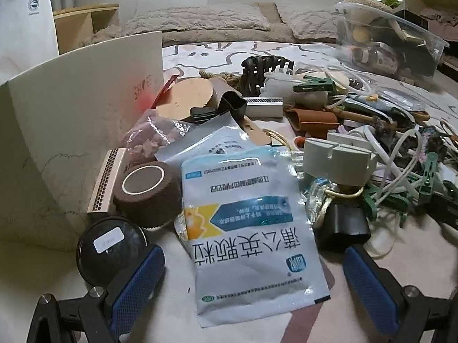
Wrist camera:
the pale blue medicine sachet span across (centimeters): 7
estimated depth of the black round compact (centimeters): 10
